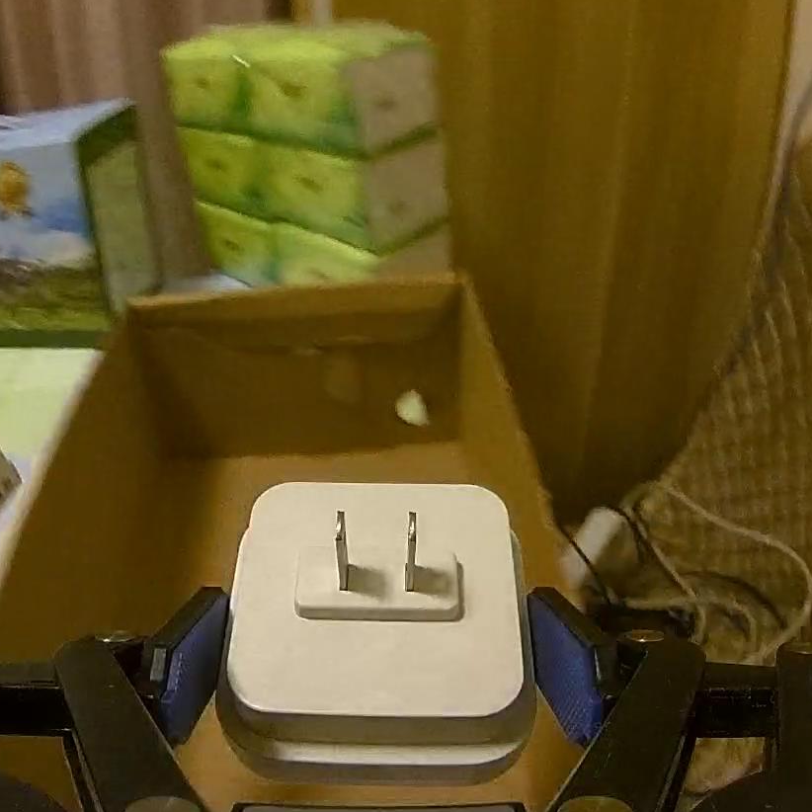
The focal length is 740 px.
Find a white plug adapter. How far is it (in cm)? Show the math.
Position in the image: (376, 639)
Edge pixels: (228, 631), (527, 634)
Apparent span = √((527 - 228)² + (634 - 631)²) = 299 px
Physical span ≈ 4.9 cm
Distance from the camera = focal length × physical span / apparent span = 740 × 4.9 / 299 = 12.1 cm
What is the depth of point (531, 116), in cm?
67.8
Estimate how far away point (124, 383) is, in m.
0.421
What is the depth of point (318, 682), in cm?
11.0
